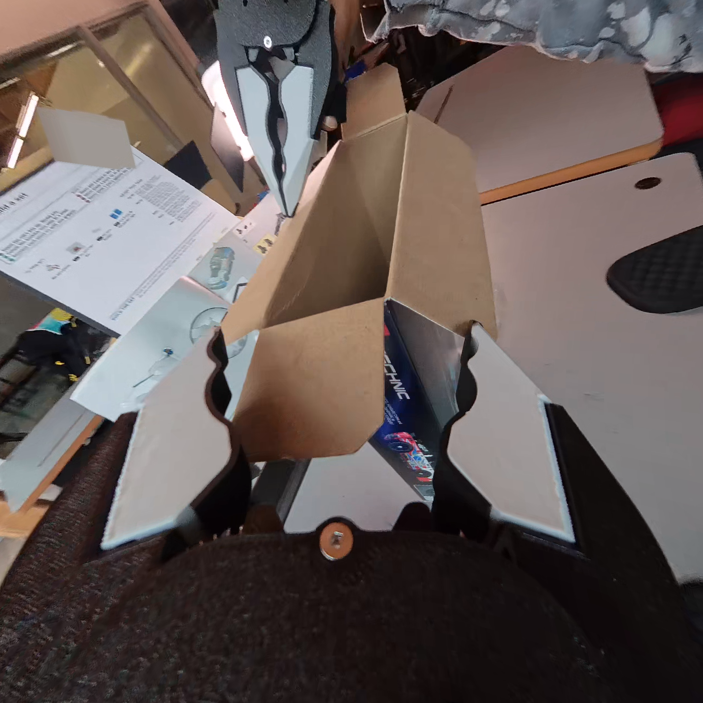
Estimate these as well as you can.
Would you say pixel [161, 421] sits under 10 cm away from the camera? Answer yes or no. Yes.
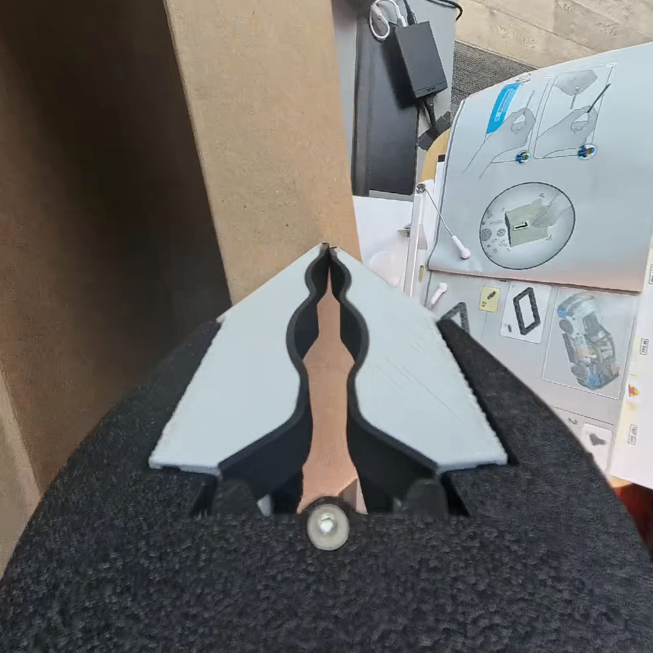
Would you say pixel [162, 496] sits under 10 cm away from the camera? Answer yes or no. Yes.
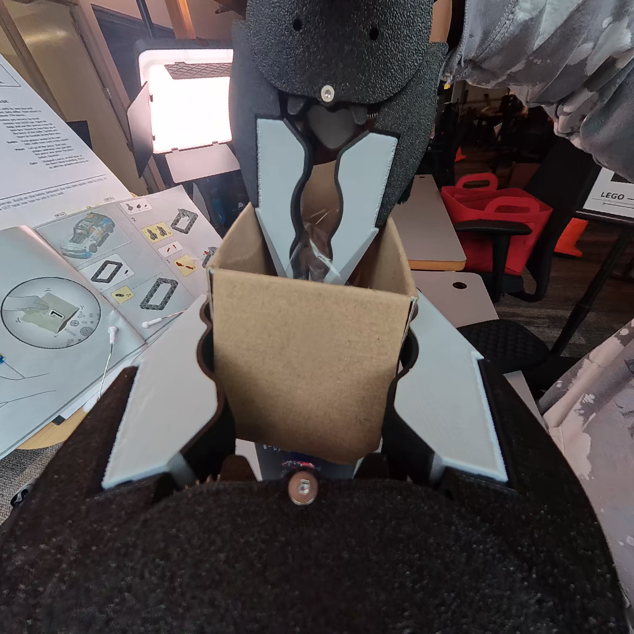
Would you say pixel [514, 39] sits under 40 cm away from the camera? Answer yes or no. Yes.
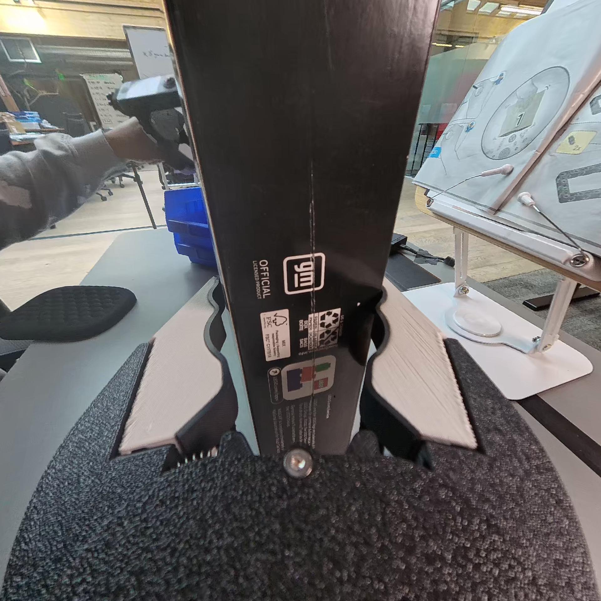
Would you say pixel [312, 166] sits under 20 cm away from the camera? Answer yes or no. Yes.
